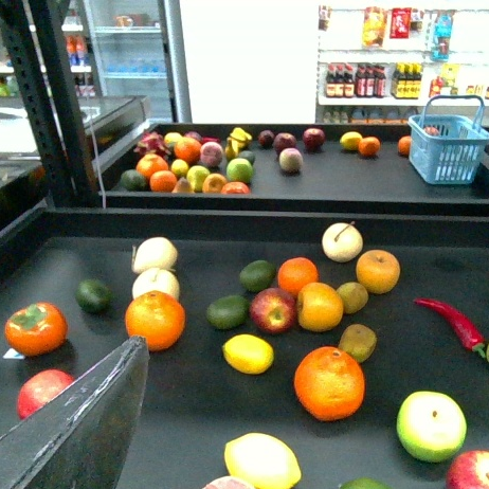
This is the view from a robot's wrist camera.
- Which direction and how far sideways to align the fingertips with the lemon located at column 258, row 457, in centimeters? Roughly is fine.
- 4cm to the left
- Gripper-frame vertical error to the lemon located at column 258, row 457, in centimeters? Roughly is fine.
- 38cm down
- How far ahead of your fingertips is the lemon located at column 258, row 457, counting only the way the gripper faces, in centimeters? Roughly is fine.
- 23cm
